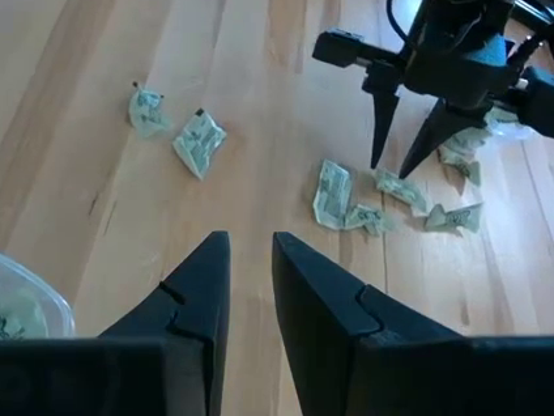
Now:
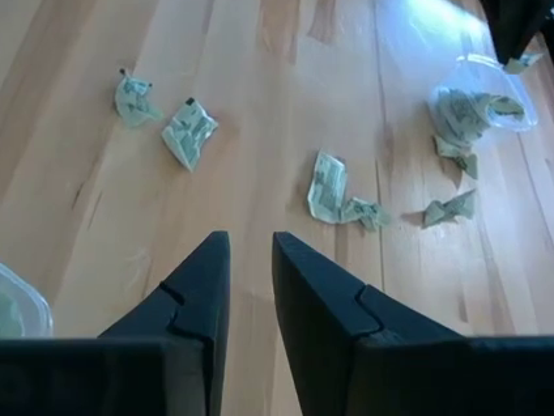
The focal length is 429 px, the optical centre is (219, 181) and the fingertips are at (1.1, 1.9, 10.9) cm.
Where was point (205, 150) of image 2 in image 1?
[214, 159]
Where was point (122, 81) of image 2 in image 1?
[135, 94]
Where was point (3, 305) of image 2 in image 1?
[27, 307]
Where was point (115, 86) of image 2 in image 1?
[129, 99]
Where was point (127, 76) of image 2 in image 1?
[140, 89]
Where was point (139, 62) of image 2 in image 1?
[150, 74]
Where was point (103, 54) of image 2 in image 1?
[117, 67]
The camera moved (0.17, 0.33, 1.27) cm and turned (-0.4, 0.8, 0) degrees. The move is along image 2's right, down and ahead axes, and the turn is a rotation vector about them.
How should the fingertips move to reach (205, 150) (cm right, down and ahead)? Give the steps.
Match in image 1: (214, 159)
Lens distortion: small
Corrected for the turn = (214, 159) rotated by (0.4, -0.8, 0) degrees = (208, 156)
Disparity in y = 156 − 150 = 6 px, too small to triangulate
Depth ≈ 30.6 cm
Right of the camera = (x − centre x) × depth ÷ focal length = (205 − 219) × 30.6 ÷ 429 = -1.0 cm
Down from the camera = (y − centre y) × depth ÷ focal length = (150 − 181) × 30.6 ÷ 429 = -2.2 cm
From the fingertips = (right, down, depth) − fingertips = (-1.0, -2.2, 30.6) − (1.1, 1.9, 10.9) = (-2.1, -4.1, 19.7) cm
Between the fingers? no
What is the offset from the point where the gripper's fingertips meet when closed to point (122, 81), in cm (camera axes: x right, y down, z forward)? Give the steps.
Match in image 1: (135, 94)
Lens distortion: small, but the shift is too small to rely on once the turn is undone
Depth ≈ 28.5 cm
Right of the camera = (x − centre x) × depth ÷ focal length = (122 − 219) × 28.5 ÷ 429 = -6.4 cm
Down from the camera = (y − centre y) × depth ÷ focal length = (81 − 181) × 28.5 ÷ 429 = -6.6 cm
From the fingertips = (right, down, depth) − fingertips = (-6.4, -6.6, 28.5) − (1.1, 1.9, 10.9) = (-7.5, -8.5, 17.6) cm
Between the fingers? no
